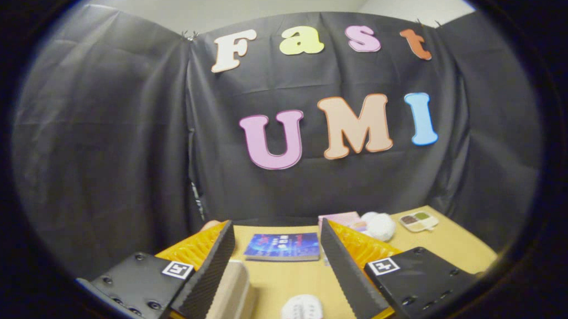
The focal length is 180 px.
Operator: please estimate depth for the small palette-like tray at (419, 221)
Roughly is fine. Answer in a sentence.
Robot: It's 0.57 m away.
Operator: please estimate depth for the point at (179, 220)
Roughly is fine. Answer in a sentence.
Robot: It's 0.81 m away.
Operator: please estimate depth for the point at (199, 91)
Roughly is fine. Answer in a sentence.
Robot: It's 0.88 m away.
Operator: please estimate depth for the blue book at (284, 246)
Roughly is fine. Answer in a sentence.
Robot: It's 0.56 m away.
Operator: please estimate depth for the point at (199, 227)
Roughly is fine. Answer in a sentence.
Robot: It's 0.90 m away.
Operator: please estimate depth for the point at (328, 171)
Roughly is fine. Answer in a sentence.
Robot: It's 0.85 m away.
